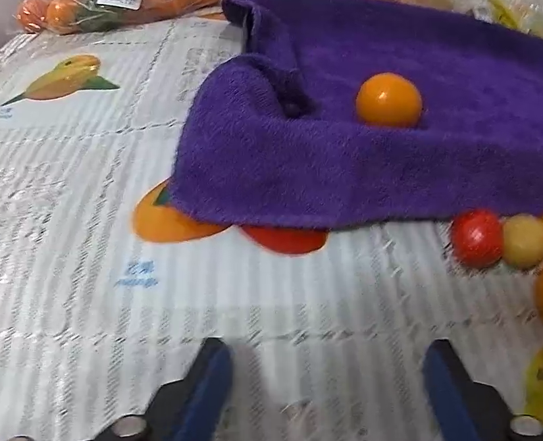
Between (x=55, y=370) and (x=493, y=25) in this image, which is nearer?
(x=55, y=370)

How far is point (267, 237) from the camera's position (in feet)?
0.527

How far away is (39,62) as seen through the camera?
0.887ft

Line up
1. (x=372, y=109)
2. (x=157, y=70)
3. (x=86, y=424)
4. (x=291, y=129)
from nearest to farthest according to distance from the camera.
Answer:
(x=86, y=424)
(x=291, y=129)
(x=372, y=109)
(x=157, y=70)

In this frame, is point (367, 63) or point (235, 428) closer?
point (235, 428)

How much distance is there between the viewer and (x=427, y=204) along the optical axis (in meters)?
0.162

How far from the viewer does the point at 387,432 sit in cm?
10.7

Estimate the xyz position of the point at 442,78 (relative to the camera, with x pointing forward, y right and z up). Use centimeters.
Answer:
(26.6, 12.3, 10.7)

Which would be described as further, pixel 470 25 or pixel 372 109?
pixel 470 25

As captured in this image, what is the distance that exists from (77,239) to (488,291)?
0.170 m

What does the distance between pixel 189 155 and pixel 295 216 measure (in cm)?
4.9

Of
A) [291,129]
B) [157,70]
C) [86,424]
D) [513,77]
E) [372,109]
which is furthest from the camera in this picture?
[513,77]

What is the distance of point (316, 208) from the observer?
0.157 meters

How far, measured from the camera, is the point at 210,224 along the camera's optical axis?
0.535ft

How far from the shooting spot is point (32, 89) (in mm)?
241

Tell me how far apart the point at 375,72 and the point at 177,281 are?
19.8cm

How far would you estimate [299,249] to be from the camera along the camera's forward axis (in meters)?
0.157

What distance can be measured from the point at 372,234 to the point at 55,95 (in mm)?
220

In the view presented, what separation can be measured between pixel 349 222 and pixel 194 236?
2.44 inches

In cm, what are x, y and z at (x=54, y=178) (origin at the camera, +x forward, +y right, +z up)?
(18.0, -10.9, 2.2)

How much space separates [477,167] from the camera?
15.5cm

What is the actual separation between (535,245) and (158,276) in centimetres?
15.0

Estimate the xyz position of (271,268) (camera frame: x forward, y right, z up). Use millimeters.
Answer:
(150, 0, -18)
